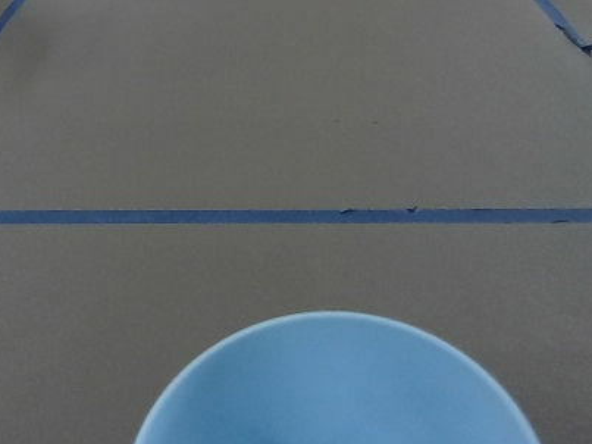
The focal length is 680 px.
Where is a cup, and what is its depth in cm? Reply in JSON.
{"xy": [335, 437], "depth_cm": 17.2}
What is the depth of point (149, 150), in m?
0.37
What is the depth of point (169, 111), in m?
0.40
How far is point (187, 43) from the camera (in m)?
0.47
